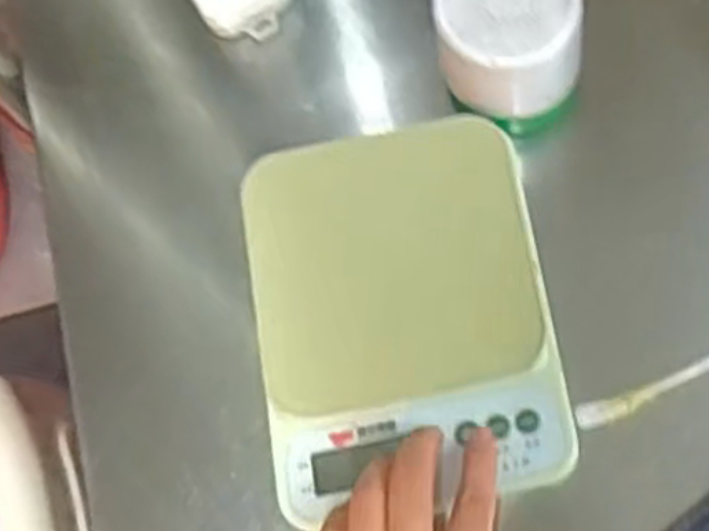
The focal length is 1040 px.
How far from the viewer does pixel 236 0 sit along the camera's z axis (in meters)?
0.60

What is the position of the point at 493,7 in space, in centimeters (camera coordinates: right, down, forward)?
(6.8, -12.7, 50.2)

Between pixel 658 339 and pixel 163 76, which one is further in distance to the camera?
pixel 163 76

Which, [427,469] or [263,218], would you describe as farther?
[263,218]

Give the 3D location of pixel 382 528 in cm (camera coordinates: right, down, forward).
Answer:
(1.3, 11.3, 45.6)

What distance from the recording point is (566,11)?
1.627 ft

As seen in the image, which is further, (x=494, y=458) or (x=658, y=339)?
(x=658, y=339)

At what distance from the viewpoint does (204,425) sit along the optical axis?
54.6cm

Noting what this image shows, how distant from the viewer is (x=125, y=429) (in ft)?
1.82

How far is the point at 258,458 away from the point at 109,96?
1.275 feet

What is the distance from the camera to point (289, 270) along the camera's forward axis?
53.5 cm

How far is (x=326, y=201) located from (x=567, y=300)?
162 mm

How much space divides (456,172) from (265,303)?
0.381ft

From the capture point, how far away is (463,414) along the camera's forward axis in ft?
1.68

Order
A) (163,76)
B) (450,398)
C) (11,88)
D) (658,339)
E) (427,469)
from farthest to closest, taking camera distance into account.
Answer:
(163,76) → (11,88) → (658,339) → (450,398) → (427,469)

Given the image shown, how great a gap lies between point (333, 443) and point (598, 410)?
0.13 m

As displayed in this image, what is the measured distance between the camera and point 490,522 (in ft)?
1.53

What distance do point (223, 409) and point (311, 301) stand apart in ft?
0.23

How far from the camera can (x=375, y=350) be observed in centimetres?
52.9

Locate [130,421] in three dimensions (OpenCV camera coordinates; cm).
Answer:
(-11.1, 7.8, 55.4)

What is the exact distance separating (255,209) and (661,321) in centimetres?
23.2

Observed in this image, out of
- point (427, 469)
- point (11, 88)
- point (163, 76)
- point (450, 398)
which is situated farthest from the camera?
point (163, 76)

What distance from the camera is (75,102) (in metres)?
0.80
